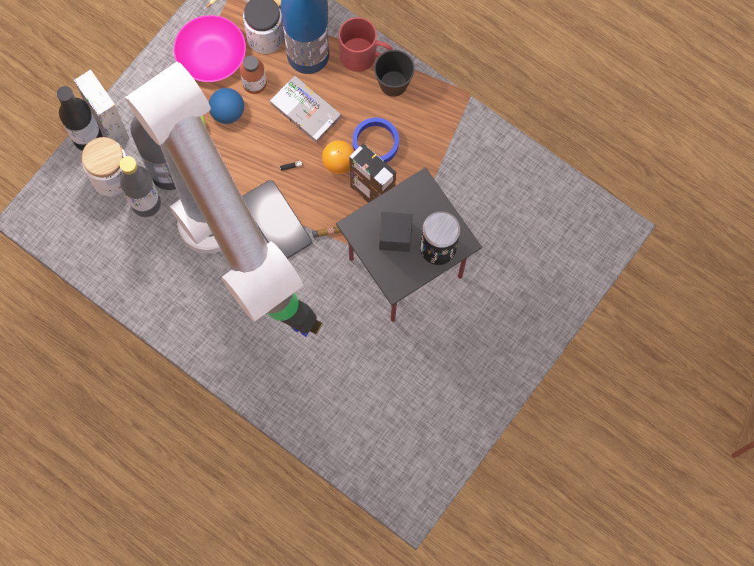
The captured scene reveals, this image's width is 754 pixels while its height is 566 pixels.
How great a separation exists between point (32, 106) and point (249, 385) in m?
1.202

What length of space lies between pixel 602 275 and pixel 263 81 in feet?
2.577

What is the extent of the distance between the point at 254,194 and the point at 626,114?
1159 mm

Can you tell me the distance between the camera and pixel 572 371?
3455 millimetres

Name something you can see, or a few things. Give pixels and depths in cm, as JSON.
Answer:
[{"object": "bottle", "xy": [252, 75], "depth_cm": 288.9}, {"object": "mug", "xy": [358, 44], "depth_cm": 299.2}]

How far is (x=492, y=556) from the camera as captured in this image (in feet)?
10.960

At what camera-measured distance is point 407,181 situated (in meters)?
2.688

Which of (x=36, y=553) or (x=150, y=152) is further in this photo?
(x=36, y=553)

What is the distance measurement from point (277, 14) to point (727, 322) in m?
1.362

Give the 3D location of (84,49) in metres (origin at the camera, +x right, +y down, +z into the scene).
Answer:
(-0.740, -0.591, 3.661)

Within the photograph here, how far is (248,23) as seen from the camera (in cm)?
287.8

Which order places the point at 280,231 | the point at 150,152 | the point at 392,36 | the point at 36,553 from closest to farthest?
the point at 150,152 → the point at 280,231 → the point at 36,553 → the point at 392,36

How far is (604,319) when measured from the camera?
3.489 metres

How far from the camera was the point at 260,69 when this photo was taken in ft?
9.490

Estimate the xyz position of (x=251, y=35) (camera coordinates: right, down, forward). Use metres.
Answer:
(-0.253, -0.498, 2.916)

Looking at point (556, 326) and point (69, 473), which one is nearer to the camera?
point (556, 326)

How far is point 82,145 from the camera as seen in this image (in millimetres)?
2900

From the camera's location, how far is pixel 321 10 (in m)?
2.752
